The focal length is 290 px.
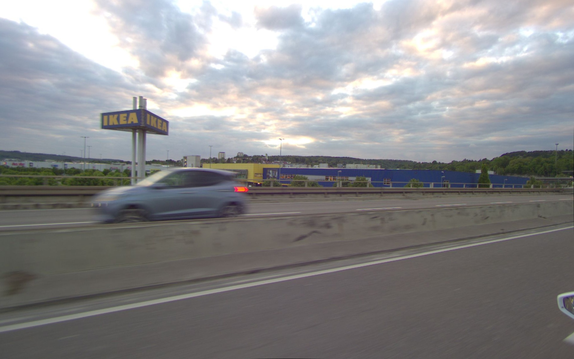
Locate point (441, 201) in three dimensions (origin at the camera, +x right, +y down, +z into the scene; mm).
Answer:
(9907, 1258, 19103)

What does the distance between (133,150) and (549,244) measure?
6418cm

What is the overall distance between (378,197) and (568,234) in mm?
11071

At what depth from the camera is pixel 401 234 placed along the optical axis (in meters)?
7.53

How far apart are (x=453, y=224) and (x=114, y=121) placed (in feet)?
213

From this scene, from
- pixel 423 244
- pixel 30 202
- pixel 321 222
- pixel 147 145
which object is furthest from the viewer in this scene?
pixel 147 145

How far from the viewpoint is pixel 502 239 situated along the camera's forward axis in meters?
7.97

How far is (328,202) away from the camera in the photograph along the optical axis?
17.0 metres

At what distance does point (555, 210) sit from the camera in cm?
1307

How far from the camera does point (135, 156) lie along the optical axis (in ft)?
194

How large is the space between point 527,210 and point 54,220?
639 inches

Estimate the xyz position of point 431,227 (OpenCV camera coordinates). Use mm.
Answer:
(4016, 1235, 8295)

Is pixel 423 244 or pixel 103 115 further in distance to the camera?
pixel 103 115

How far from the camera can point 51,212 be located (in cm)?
979

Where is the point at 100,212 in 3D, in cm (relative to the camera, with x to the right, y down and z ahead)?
(-644, 101, 1004)

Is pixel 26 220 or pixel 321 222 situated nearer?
pixel 321 222

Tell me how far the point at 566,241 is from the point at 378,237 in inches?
210

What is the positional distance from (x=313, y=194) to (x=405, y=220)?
10.2 metres

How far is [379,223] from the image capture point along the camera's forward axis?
7.25m

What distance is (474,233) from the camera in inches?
329

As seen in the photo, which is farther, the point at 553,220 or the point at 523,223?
the point at 553,220

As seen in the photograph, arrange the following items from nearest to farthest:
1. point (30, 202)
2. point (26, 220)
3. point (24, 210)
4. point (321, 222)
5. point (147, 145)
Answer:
point (321, 222), point (26, 220), point (24, 210), point (30, 202), point (147, 145)

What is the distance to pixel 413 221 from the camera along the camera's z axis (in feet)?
26.0
